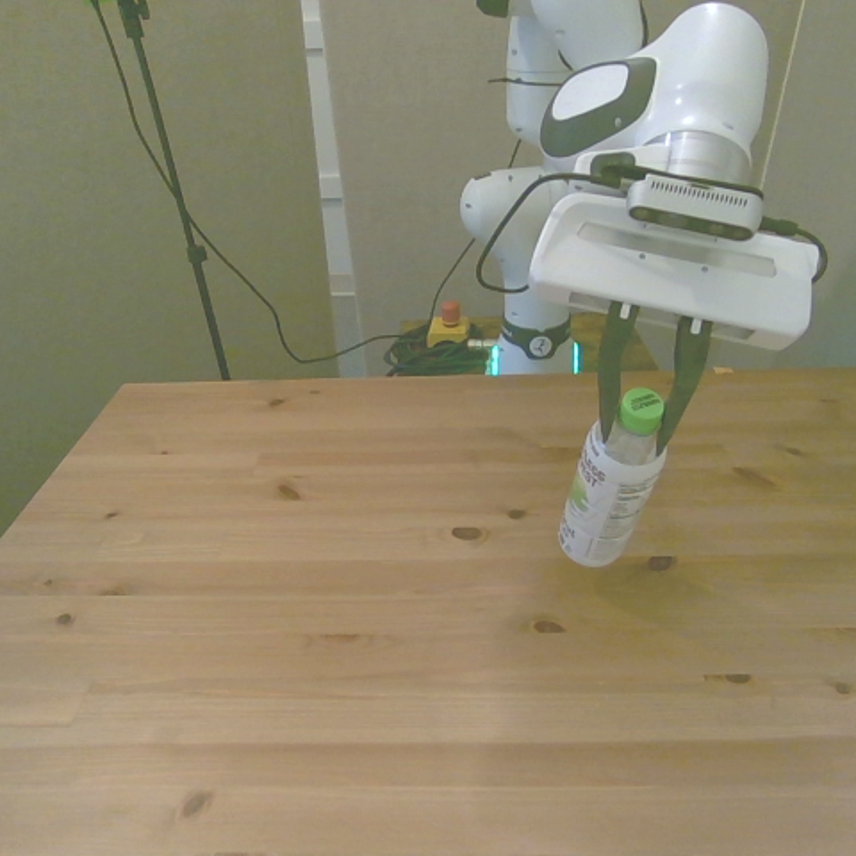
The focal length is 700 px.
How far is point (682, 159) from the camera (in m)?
0.496
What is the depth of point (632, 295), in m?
0.502
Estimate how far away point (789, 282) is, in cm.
49.1
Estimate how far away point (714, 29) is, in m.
0.520
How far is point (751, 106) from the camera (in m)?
0.512
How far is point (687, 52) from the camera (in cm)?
52.3
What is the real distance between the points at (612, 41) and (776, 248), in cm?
32.7
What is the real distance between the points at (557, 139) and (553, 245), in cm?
11.9
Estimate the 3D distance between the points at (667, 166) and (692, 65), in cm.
8.7
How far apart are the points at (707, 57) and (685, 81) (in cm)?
2.2
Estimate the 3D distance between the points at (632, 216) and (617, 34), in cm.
29.4
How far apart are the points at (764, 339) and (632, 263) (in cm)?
11.2
